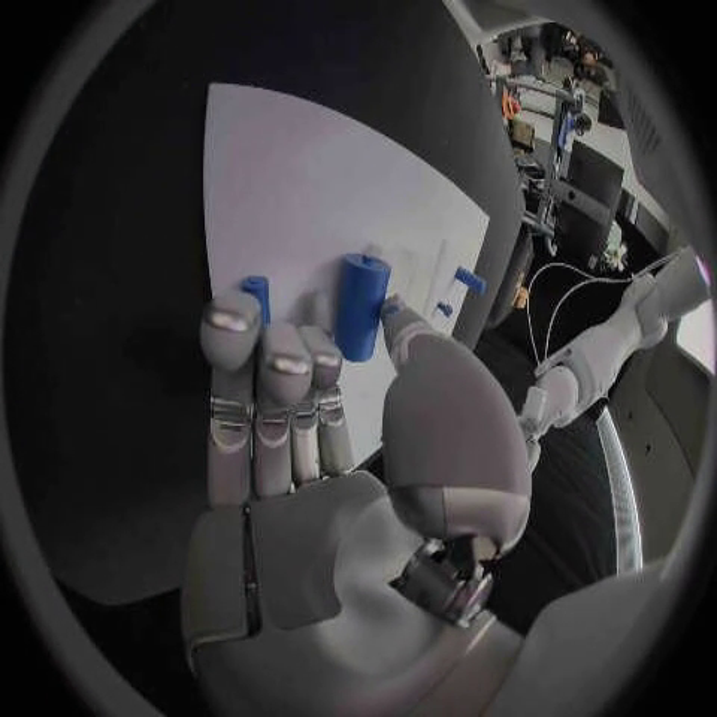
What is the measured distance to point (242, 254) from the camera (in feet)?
0.29

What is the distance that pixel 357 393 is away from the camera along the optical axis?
0.732 ft

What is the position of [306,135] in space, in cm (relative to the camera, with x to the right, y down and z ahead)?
(-2.4, -9.2, 7.8)

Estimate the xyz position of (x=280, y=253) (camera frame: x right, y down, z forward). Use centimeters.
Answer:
(-4.0, -4.7, 10.2)

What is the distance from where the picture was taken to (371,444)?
338 mm

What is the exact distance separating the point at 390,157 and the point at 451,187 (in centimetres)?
9.5

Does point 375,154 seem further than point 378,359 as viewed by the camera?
No

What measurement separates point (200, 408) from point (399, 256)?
0.598 feet

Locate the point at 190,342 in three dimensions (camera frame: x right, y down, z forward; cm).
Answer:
(-9.3, -0.7, 9.3)

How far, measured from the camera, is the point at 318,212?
105 millimetres

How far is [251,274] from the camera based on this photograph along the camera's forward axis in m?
0.10

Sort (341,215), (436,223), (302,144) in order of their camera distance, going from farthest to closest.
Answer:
(436,223)
(341,215)
(302,144)

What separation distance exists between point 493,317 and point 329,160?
1.51m

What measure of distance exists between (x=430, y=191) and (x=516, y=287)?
155.9 cm

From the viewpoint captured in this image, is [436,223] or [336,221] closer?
[336,221]

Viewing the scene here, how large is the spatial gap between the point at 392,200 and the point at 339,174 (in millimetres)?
49

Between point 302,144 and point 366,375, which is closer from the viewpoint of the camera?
point 302,144

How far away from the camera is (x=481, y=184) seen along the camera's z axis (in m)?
0.20

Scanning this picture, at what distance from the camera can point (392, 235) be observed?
0.15 metres

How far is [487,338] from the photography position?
7.071ft

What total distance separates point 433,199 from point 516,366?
246.8 cm

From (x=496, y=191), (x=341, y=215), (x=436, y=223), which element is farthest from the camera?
(x=496, y=191)

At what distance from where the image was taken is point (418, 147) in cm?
12.1
